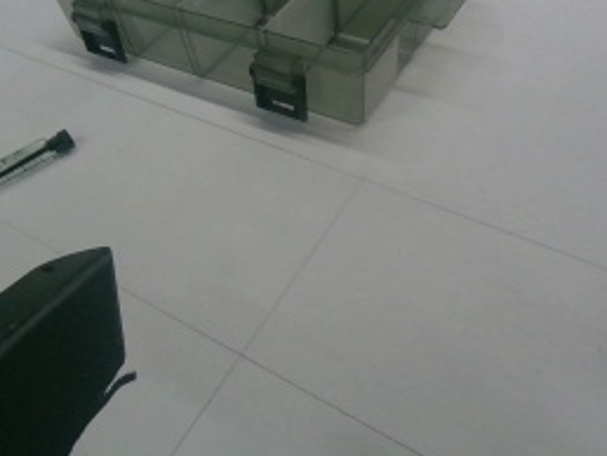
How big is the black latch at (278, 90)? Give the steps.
Physical size ≈ 2.7 cm
Edge pixels: (278, 55), (278, 111)
Apparent size = 111 - 55 = 56 px
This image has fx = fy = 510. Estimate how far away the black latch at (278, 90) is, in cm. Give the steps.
Depth = focal length · physical size / apparent size = 510 · 2.7 / 56 = 24.6 cm
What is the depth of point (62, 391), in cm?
7.3
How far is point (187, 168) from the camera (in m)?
0.240
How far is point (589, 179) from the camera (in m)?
0.218
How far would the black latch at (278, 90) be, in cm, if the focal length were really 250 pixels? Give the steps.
Depth = focal length · physical size / apparent size = 250 · 2.7 / 56 = 12.1 cm
